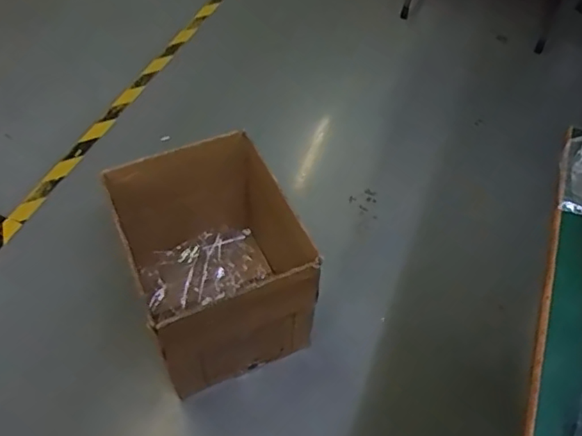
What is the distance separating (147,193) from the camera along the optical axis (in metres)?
1.130

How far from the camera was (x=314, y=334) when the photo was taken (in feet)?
4.072

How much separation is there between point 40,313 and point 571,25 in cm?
204.7

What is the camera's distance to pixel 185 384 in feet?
3.582

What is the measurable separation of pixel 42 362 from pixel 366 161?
99.1 cm

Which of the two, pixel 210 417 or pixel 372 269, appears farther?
pixel 372 269

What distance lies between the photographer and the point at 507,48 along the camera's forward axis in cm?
179.8

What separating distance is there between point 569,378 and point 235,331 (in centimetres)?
66.0

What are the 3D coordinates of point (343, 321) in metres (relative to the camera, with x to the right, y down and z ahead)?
(0.121, 0.239, 1.264)

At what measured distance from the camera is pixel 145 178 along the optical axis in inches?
43.20

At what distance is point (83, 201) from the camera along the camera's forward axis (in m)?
1.475

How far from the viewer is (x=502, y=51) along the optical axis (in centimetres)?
175.7

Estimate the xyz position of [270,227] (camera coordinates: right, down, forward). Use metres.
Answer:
(-0.042, 0.019, 1.090)

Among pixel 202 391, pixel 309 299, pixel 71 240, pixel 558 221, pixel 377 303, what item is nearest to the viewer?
pixel 558 221

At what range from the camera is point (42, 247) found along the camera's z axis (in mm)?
1410

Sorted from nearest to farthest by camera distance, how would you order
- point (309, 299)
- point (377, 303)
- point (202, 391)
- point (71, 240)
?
point (309, 299) → point (202, 391) → point (377, 303) → point (71, 240)

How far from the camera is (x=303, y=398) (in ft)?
3.763

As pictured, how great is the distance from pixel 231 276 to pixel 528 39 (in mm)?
1360

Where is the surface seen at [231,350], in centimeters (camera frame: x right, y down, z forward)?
(-11.4, 25.7, 105.6)

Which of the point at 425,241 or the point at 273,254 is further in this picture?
the point at 425,241

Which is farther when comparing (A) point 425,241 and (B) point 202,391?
(A) point 425,241

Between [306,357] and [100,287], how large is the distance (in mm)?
593

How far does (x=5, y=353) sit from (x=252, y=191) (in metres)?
0.744
